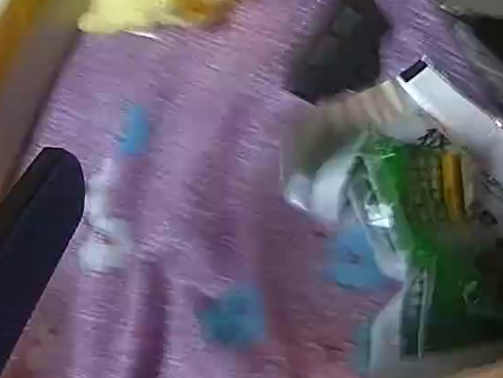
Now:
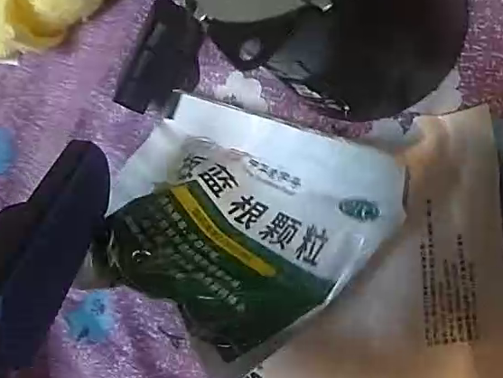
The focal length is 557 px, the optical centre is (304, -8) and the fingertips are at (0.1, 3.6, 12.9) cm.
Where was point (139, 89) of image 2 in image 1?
[319, 77]
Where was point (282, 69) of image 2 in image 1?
out of view
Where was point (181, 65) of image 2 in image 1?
[367, 56]
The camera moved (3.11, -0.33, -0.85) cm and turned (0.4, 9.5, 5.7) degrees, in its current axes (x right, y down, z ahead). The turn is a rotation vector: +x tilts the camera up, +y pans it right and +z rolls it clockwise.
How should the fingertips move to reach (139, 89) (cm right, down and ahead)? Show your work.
In image 1: (319, 77)
Lens distortion: too large to triangulate
Depth: about 16.7 cm
Right of the camera: about -5.2 cm
Down from the camera: about 3.0 cm
From the fingertips = (right, down, depth) - fingertips = (-5.2, 3.0, 16.7) - (0.1, 3.6, 12.9) = (-5.3, -0.6, 3.8) cm
If I closed now, would that point be between the fingertips? no
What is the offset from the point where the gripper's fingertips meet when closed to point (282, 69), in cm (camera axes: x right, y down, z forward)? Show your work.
In image 1: out of view, so can't triangulate
Depth: about 12.1 cm
Right of the camera = (x - centre x) * depth / focal length = (282 - 304) * 12.1 / 557 = -0.5 cm
Down from the camera = (y - centre y) * depth / focal length = (69 - (-8)) * 12.1 / 557 = 1.7 cm
From the fingertips = (right, down, depth) - fingertips = (-0.5, 1.7, 12.1) - (0.1, 3.6, 12.9) = (-0.6, -1.9, -0.8) cm
If I closed now, would that point be between the fingertips? no
